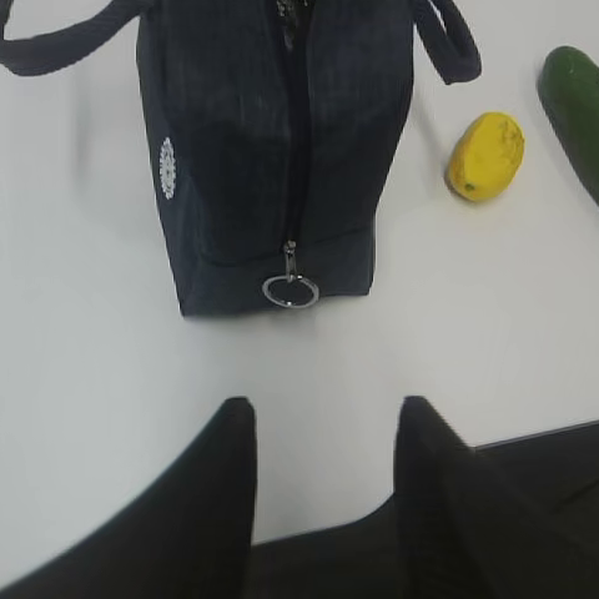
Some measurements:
Measuring in pixels up from the bottom edge of the photo, is the handle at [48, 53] at a lesser height than the lemon?
=> no
Which should a helper touch first if told to work through the objects from right to left in this photo, the handle or the lemon?
=> the lemon
If the lemon were put where the handle is and the handle where the lemon is, would the handle be moving away from the camera?
=> yes
Which of the handle or the lemon does not have the other one to its left, from the camera's view?
=> the handle
Suppose the photo is turned upside down. Does the handle end up nearer the bottom than the lemon?
=> yes
